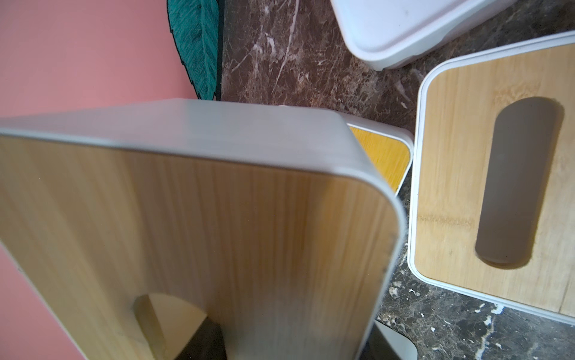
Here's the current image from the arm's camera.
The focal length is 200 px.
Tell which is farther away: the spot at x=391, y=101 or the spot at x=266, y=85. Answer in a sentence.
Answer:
It would be the spot at x=266, y=85.
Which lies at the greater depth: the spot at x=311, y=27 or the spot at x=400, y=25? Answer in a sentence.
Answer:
I'd go with the spot at x=311, y=27.
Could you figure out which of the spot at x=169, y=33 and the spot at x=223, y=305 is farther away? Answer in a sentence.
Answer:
That would be the spot at x=169, y=33.
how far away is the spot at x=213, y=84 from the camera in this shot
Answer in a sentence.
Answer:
The depth is 0.37 m.
